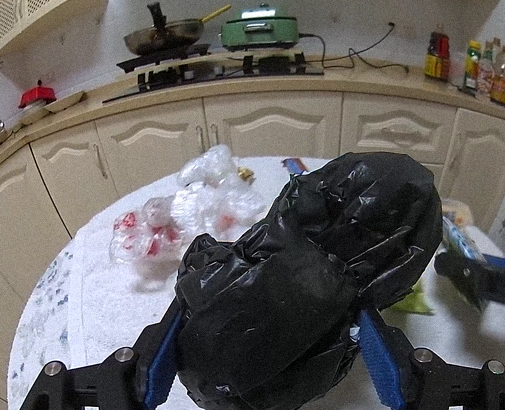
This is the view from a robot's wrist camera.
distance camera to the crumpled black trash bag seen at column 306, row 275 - 9.9 cm.
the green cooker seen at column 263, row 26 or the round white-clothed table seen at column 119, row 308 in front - The round white-clothed table.
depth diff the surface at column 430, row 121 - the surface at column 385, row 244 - 54.8 cm.
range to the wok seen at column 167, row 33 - 72.0 cm.
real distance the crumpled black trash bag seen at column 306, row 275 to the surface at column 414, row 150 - 80.4 cm.
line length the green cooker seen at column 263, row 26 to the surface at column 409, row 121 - 49.0 cm.
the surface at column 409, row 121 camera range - 67.0 cm.
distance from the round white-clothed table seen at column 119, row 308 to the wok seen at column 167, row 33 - 82.6 cm.
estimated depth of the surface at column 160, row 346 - 8.3 cm.
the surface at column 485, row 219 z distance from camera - 83.6 cm.
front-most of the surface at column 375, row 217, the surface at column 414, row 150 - The surface at column 375, row 217.
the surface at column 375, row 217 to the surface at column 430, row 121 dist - 76.3 cm.
